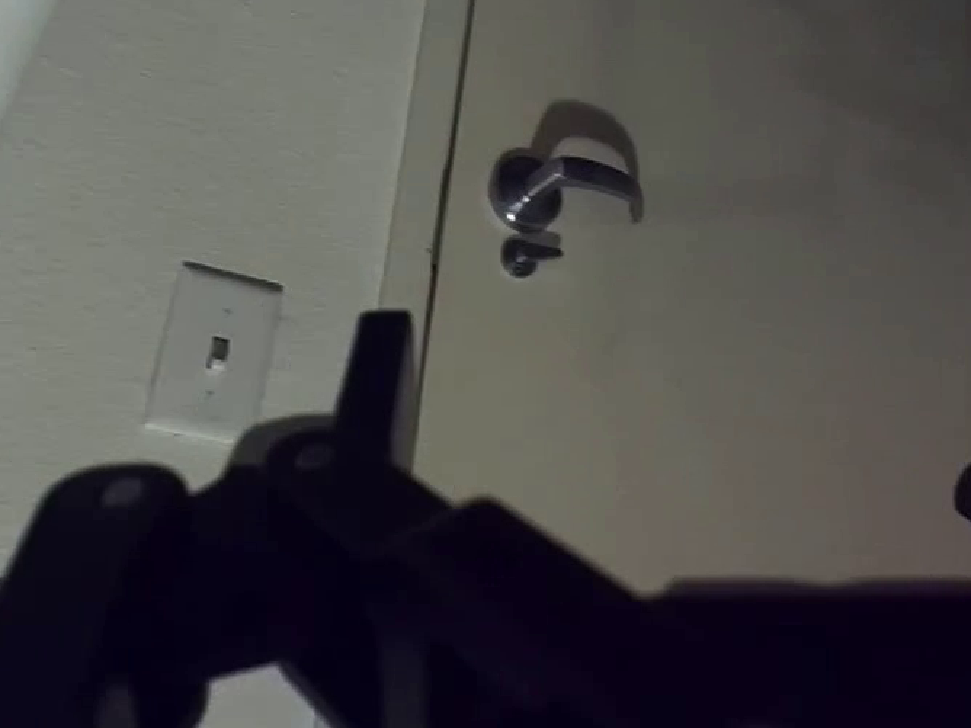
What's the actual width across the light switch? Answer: The light switch: about 0.077 m.
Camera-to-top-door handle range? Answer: That's 0.929 m.
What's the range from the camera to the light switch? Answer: Approximately 0.763 m.
